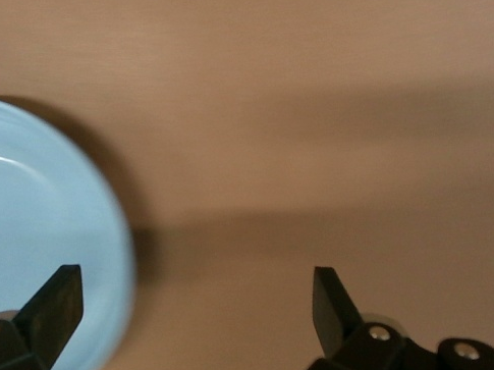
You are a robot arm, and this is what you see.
the blue plate at column 30, row 206 forward distance from tips along the tool axis	9 centimeters
lateral and vertical end effector move to the blue plate at column 30, row 206	Left: 11 centimeters, then up: 1 centimeter
